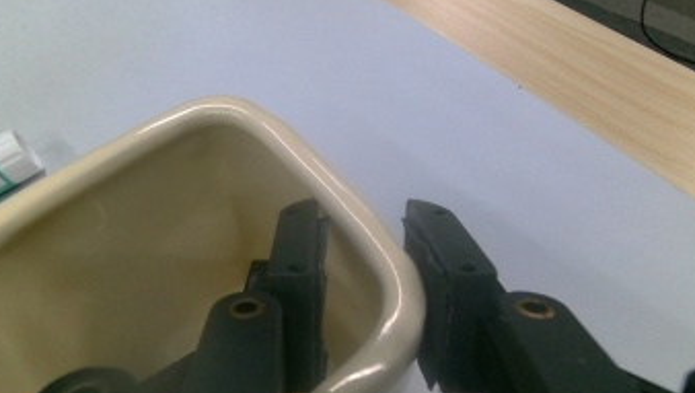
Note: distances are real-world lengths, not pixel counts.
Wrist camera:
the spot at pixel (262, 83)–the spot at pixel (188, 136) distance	16.3 centimeters
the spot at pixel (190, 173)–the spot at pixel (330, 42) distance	18.0 centimeters
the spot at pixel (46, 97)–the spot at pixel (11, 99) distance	2.3 centimeters
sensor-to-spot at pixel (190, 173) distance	12.0 centimeters
